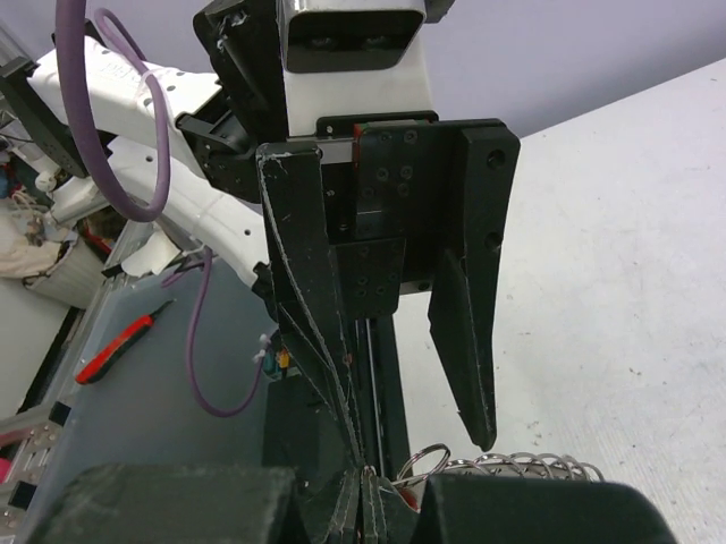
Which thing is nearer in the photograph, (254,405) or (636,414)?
(636,414)

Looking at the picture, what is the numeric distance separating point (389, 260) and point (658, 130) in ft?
1.659

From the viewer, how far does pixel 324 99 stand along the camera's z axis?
6.69 inches

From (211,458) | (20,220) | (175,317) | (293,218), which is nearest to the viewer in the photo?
(293,218)

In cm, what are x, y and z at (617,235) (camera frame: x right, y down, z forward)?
(27.1, -3.7, 46.7)

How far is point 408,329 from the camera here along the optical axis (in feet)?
1.670

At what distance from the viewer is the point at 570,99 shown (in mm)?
674

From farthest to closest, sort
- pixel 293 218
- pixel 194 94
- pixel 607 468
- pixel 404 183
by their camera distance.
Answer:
pixel 607 468, pixel 194 94, pixel 404 183, pixel 293 218

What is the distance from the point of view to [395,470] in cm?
40.8

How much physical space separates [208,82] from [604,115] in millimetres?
529

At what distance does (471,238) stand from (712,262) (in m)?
0.361

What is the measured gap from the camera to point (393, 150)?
0.560 ft

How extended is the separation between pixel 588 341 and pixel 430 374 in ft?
0.502

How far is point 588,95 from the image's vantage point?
67.0 centimetres

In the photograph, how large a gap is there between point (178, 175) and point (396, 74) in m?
0.324

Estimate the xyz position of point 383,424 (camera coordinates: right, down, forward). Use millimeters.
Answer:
(23, 153, 442)

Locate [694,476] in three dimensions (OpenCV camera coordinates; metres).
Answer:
(0.238, 0.147, 0.315)

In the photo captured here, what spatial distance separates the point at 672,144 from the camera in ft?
1.675

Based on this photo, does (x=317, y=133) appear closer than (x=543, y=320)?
Yes

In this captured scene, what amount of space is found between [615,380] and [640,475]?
0.078 metres

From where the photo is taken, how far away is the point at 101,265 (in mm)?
1939

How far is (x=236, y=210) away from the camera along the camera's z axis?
0.436 meters

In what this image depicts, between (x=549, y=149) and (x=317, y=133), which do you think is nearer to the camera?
(x=317, y=133)
